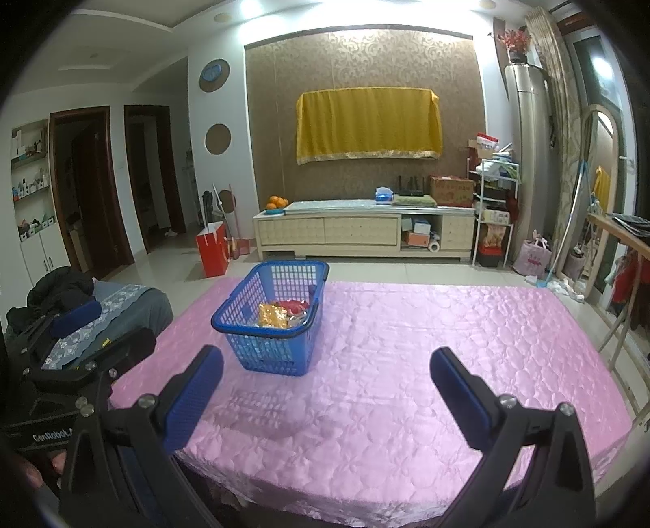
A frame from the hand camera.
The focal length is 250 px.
Query: As seen in the photo, which lies farther from the camera: the point at x=458, y=377 or the point at x=512, y=141?
Result: The point at x=512, y=141 is deeper.
Query: What's the depth of the point at x=428, y=322 in this frame (feet)?
Result: Estimated at 1.7 ft.
Query: Does the point at x=238, y=111 lie farther from the camera than the point at x=178, y=185? Answer yes or no.
Result: No
Query: What distance separates the point at x=178, y=185 from the point at x=458, y=377 (feet)?
Result: Roughly 12.9 ft in a straight line.
Query: At what distance from the camera does the point at x=462, y=112 appear (feet)?
Result: Around 4.8 ft.
